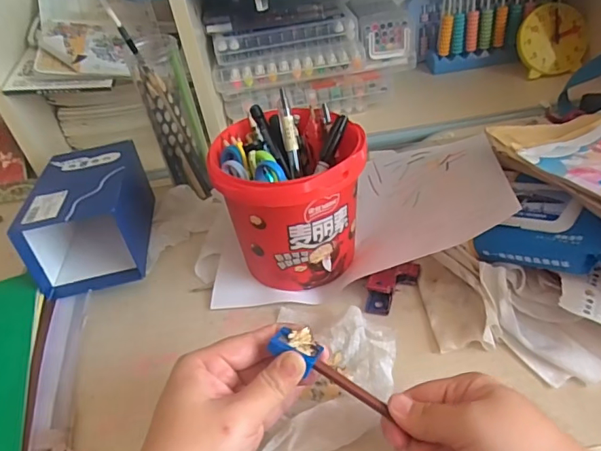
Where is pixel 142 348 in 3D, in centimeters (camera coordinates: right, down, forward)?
(-13.9, 10.9, 44.0)

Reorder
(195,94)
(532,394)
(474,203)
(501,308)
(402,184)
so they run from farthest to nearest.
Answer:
(195,94)
(402,184)
(474,203)
(501,308)
(532,394)

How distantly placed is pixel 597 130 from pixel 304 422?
36.7cm

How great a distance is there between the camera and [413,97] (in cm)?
79.3

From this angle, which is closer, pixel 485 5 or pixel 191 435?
pixel 191 435

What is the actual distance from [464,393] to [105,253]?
1.370 ft

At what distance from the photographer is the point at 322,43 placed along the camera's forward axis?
0.63 metres

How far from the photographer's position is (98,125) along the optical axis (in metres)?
0.70

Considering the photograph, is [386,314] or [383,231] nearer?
[386,314]

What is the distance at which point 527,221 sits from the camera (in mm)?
403

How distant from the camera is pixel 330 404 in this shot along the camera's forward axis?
35.6 cm

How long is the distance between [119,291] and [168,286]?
47mm

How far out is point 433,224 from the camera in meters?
0.46

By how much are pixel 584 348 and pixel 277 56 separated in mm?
477

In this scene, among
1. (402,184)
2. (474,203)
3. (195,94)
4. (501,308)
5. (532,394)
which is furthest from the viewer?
(195,94)

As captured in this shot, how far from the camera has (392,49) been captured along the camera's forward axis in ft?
2.15

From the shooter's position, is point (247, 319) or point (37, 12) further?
point (37, 12)

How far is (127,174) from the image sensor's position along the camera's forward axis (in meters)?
0.51

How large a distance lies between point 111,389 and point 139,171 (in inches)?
9.54

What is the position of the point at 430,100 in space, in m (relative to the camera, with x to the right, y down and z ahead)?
(0.211, -0.202, 0.787)

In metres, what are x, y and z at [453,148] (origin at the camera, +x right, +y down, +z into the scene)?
(0.172, -0.087, 0.546)

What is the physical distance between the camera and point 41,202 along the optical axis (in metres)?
0.46

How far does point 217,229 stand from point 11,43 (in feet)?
1.15
